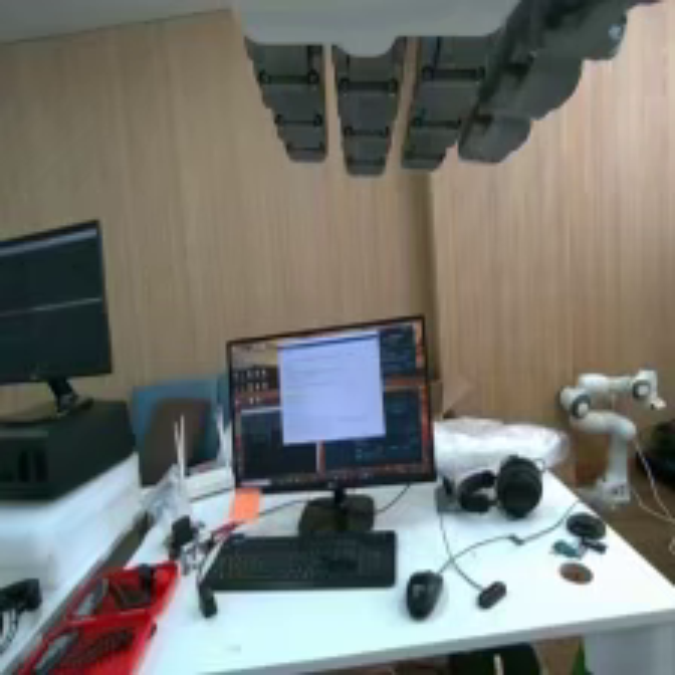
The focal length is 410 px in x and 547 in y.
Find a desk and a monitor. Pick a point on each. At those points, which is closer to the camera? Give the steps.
Desk: pixel (465, 634), depth ≈ 73.4 cm
Monitor: pixel (332, 405), depth ≈ 109.9 cm
Depths: 73.4 < 109.9
Answer: desk
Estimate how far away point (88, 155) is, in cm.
264.8
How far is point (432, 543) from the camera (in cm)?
97.6
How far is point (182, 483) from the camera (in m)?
1.23
